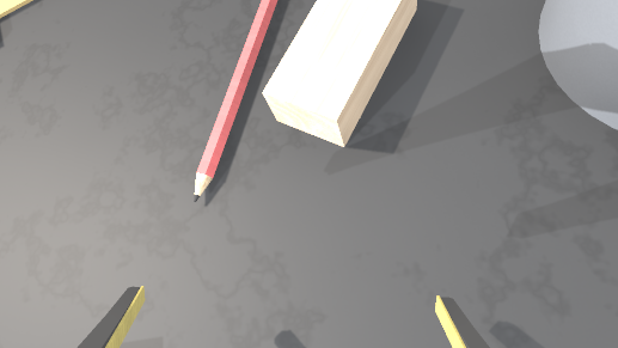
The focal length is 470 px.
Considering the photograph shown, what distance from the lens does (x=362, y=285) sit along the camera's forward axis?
15.3cm

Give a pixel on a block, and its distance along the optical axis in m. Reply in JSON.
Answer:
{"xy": [343, 48], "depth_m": 0.162}

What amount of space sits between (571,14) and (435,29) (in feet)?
0.16

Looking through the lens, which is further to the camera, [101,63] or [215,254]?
[101,63]

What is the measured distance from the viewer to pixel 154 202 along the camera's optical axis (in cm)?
17.8

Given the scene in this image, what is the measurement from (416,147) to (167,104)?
0.336 feet

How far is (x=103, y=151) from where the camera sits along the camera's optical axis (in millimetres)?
191

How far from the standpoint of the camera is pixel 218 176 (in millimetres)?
177

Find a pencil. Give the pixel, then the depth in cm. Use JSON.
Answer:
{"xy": [238, 84], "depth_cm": 18.2}

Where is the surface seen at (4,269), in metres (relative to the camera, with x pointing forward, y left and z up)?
(0.180, 0.120, -0.038)

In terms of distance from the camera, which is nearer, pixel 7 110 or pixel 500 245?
pixel 500 245

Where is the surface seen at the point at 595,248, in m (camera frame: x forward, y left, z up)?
(0.145, -0.085, -0.022)

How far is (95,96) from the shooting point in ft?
0.67

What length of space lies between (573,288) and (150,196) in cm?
14.5

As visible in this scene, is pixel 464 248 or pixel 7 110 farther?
pixel 7 110

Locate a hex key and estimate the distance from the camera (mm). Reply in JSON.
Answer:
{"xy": [20, 0], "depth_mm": 230}

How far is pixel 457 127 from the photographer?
16.6cm

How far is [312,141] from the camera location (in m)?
0.17

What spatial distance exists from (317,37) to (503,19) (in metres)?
0.07

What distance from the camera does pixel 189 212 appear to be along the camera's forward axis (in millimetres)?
174
